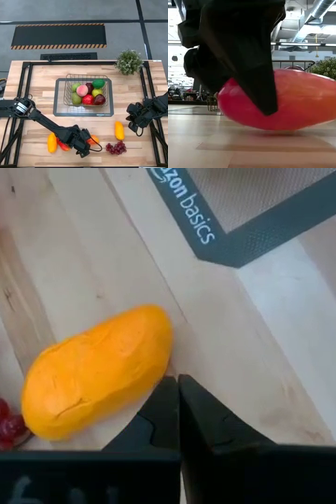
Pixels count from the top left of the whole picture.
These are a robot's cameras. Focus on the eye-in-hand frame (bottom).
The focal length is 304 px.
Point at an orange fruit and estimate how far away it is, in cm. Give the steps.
Position in the image: (98, 370)
Edges: (21, 412), (172, 332)
Span in the image = √((172 − 21)² + (412 − 332)²) = 171 px
Physical span ≈ 10.6 cm
Depth = focal length × physical span ÷ span in the image = 304 × 10.6 ÷ 171 = 18.8 cm
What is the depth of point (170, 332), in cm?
18.4
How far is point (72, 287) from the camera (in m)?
0.234
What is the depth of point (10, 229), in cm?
25.5
